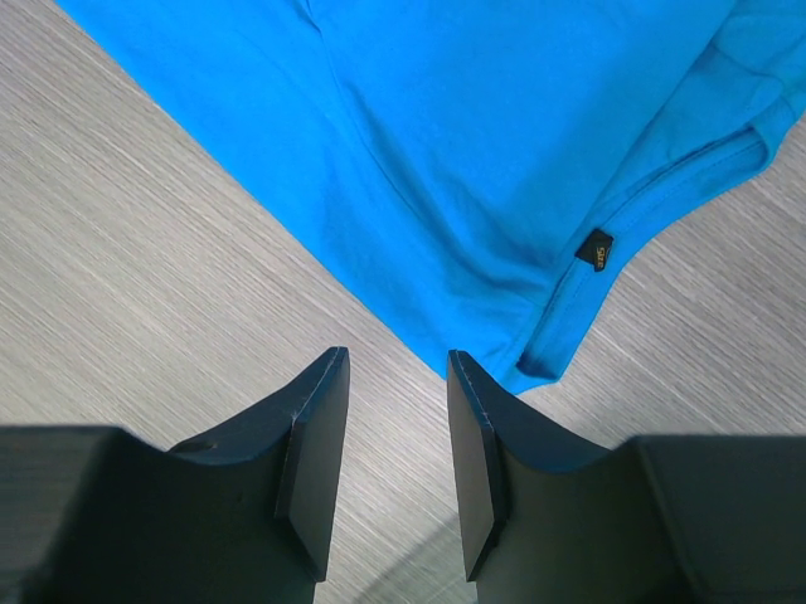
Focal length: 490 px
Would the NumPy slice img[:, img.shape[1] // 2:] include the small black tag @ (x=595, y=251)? yes
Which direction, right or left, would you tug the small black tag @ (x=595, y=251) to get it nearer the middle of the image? left
